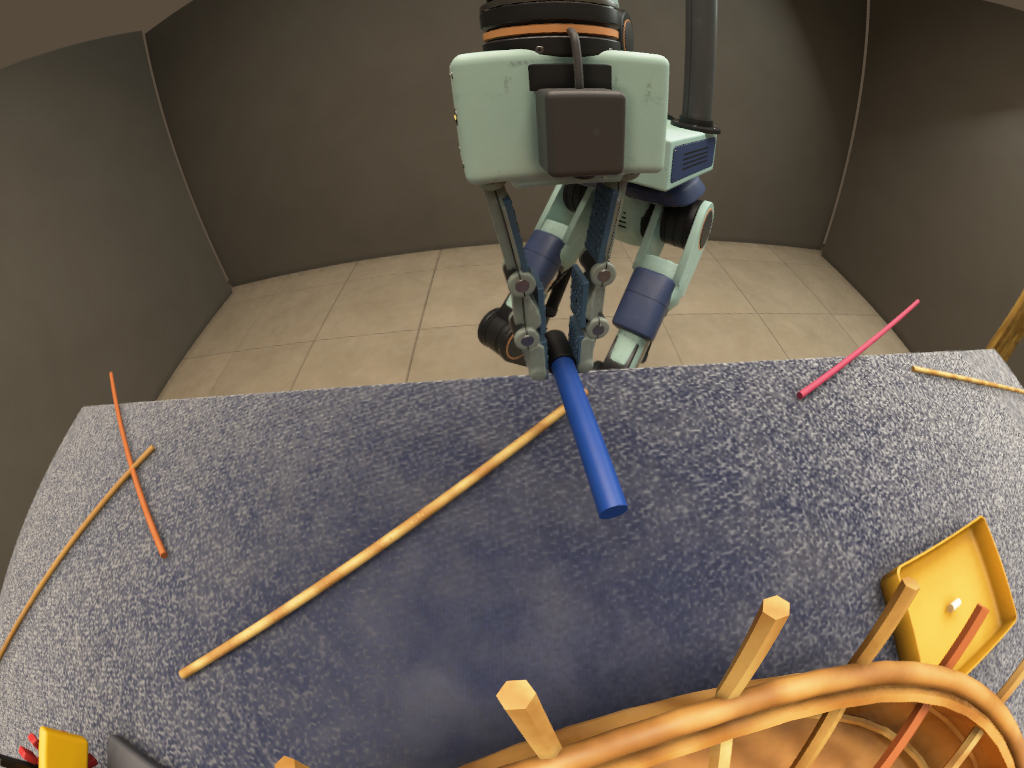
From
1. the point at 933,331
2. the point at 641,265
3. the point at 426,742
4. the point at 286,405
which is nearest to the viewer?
the point at 426,742

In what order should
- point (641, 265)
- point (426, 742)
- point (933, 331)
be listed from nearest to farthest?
1. point (426, 742)
2. point (641, 265)
3. point (933, 331)

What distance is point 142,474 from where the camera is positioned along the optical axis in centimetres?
30.0

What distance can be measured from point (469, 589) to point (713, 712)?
0.172m

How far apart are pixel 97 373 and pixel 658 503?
6.891ft

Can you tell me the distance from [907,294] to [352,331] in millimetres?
2767

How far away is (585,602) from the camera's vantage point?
220 millimetres

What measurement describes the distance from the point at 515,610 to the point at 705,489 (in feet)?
0.538

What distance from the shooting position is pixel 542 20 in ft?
0.350

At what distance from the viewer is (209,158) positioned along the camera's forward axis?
1501mm

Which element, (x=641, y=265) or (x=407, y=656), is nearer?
(x=407, y=656)

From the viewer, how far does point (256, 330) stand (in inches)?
67.88

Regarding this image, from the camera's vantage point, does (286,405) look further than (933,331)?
No

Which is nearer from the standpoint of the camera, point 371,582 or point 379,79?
point 371,582

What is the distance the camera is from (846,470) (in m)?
0.254

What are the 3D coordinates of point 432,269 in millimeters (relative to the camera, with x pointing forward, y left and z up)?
(1930, 407, 586)

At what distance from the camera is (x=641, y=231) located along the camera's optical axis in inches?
28.61

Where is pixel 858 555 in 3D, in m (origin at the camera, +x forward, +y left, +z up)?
(0.202, -0.271, -0.134)

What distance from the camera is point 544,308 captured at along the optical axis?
0.230m

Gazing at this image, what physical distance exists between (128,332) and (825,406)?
2.365 meters

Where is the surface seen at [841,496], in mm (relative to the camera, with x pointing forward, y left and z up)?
(239, -276, -94)

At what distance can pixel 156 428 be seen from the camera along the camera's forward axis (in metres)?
0.348

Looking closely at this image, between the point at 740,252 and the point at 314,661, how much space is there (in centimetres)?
245.0
